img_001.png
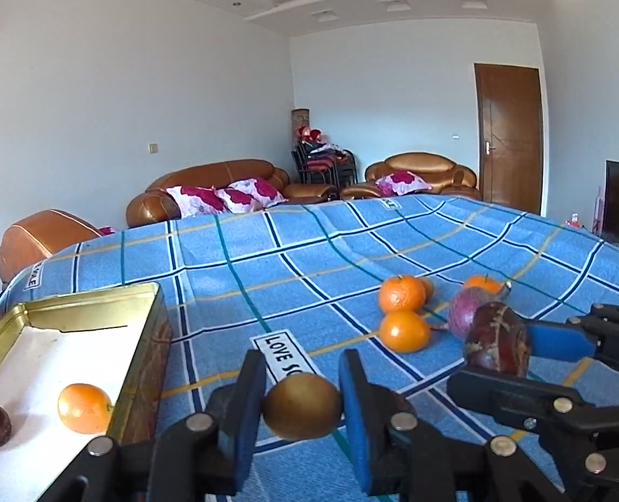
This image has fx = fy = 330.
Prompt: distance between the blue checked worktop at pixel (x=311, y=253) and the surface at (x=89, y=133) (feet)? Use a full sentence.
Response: The surface at (x=89, y=133) lies at a distance from the blue checked worktop at pixel (x=311, y=253) of about 8.4 ft.

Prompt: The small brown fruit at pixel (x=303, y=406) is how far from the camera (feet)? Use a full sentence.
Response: Measured from the camera, the small brown fruit at pixel (x=303, y=406) is 0.3 ft away.

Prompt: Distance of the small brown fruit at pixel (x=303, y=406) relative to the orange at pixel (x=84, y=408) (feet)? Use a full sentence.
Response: The orange at pixel (x=84, y=408) and the small brown fruit at pixel (x=303, y=406) sit about 0.5 ft from each other.

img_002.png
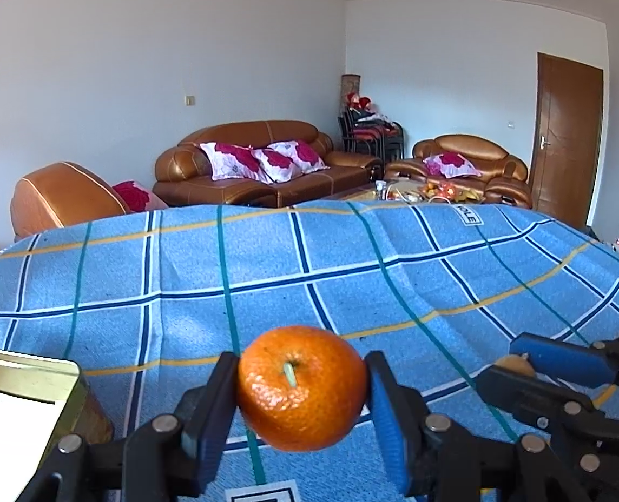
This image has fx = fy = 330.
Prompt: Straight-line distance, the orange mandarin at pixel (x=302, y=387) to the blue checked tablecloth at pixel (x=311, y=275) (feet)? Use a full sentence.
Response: A string stretched from the orange mandarin at pixel (x=302, y=387) to the blue checked tablecloth at pixel (x=311, y=275) would measure 0.7 ft.

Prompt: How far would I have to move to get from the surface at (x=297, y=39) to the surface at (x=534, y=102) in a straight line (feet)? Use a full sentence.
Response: In the real scene, the surface at (x=297, y=39) and the surface at (x=534, y=102) are separated by 9.4 ft, point to point.

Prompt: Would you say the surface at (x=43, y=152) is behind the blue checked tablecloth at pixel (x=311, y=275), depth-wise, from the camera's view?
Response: Yep.

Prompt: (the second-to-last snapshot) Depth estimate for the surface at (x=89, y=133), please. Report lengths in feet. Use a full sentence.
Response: The surface at (x=89, y=133) has a depth from the camera of 6.9 ft.

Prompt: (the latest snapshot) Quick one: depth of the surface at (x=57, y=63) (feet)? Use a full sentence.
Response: The picture puts the surface at (x=57, y=63) at a depth of 4.9 ft.

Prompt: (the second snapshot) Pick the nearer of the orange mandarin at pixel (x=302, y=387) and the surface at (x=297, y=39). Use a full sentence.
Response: In the comparison between the orange mandarin at pixel (x=302, y=387) and the surface at (x=297, y=39), the closer to the camera is the orange mandarin at pixel (x=302, y=387).

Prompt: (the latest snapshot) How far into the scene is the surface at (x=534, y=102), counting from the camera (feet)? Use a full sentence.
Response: Relative to the camera, the surface at (x=534, y=102) sits at a depth of 9.7 ft.

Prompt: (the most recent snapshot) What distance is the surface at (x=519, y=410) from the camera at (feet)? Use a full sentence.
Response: The distance between the lens and the surface at (x=519, y=410) is 0.3 ft.

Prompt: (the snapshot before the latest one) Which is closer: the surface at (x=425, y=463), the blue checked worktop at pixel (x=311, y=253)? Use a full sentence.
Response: Of the blue checked worktop at pixel (x=311, y=253) and the surface at (x=425, y=463), the one nearer the lens is the surface at (x=425, y=463).

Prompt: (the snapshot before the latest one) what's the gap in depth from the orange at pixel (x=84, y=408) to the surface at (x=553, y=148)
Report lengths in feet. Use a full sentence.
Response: Measured from the camera, the surface at (x=553, y=148) sits behind the orange at pixel (x=84, y=408) by 10.0 ft.

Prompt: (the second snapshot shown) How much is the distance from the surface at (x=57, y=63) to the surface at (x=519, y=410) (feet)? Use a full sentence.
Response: Between the surface at (x=57, y=63) and the surface at (x=519, y=410), the distance is 8.8 ft.

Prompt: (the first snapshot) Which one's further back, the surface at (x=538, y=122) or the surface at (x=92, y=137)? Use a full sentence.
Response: When the surface at (x=538, y=122) and the surface at (x=92, y=137) are compared by camera distance, the farther is the surface at (x=538, y=122).

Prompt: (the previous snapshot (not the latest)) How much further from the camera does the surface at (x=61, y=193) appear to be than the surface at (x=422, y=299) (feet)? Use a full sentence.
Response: The distance from the camera to the surface at (x=61, y=193) exceeds that to the surface at (x=422, y=299) by 5.5 ft.

